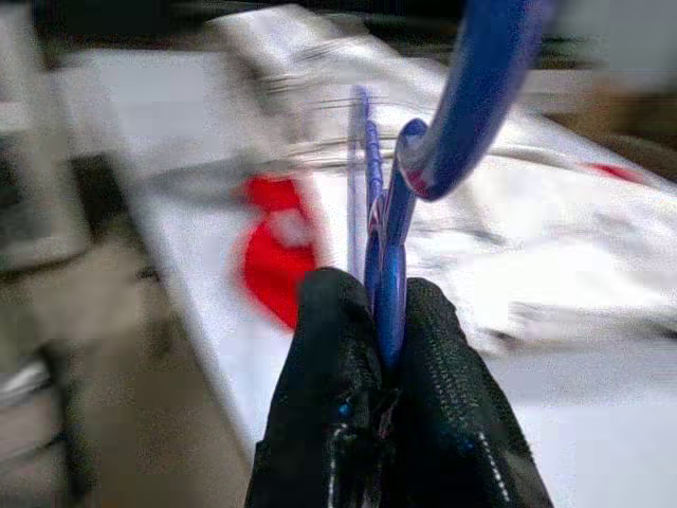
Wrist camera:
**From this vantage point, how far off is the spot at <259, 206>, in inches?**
around 12.9 inches

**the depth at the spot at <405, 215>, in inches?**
around 2.7 inches

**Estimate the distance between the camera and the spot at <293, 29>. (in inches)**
around 14.9 inches

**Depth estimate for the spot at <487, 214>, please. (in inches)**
around 11.8 inches

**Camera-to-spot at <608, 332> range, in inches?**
around 11.3 inches

